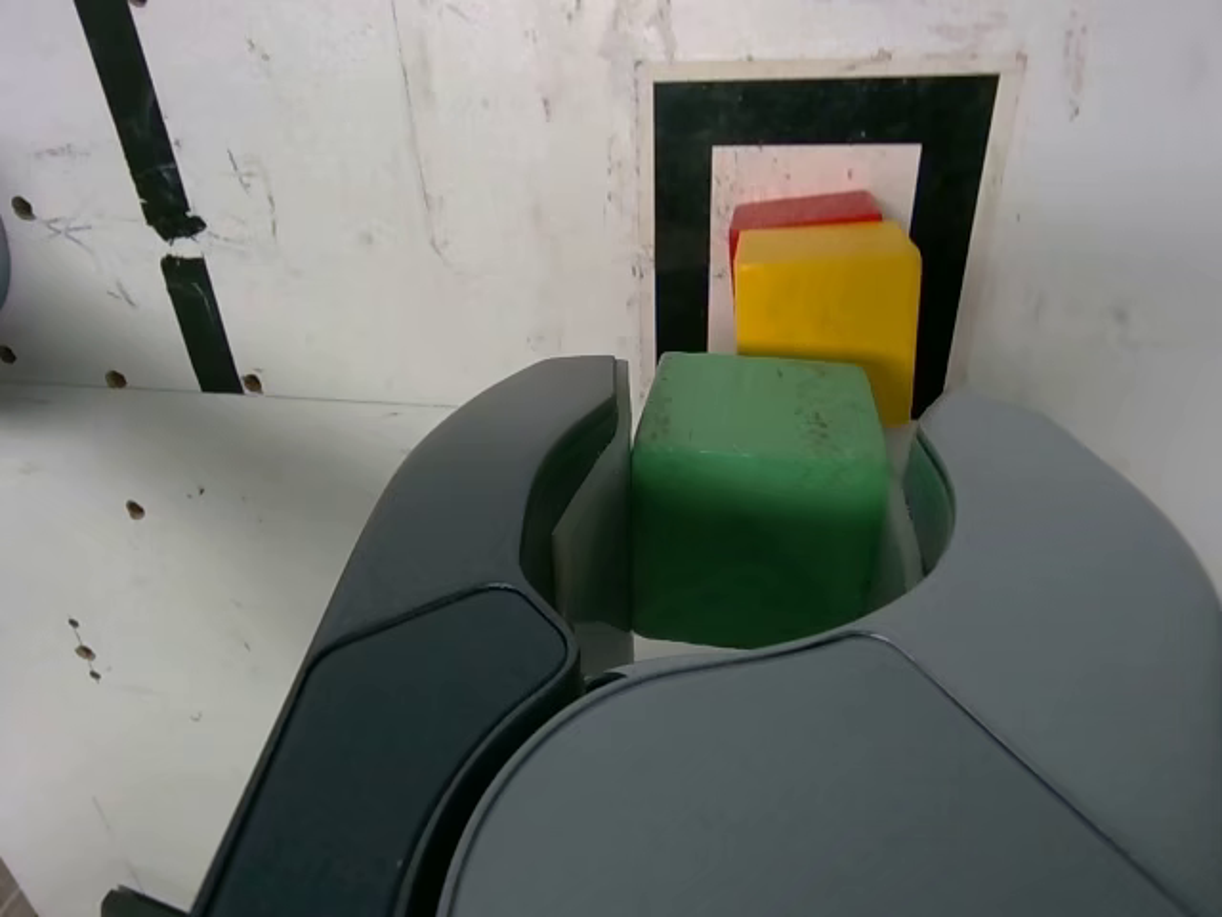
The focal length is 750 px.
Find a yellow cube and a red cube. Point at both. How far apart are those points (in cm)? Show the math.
Yellow cube: pixel (829, 306), depth ~ 16.1 cm
Red cube: pixel (800, 211), depth ~ 20.7 cm
Difference across the image ~ 3.7 cm
Depth difference = 20.7 - 16.1 = 4.6 cm
Total distance = sqrt(difference across the image**2 + depth difference**2) = sqrt(3.7**2 + 4.6**2) = 5.9 cm
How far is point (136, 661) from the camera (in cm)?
39.3
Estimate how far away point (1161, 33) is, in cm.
19.2
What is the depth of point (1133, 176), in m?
0.207
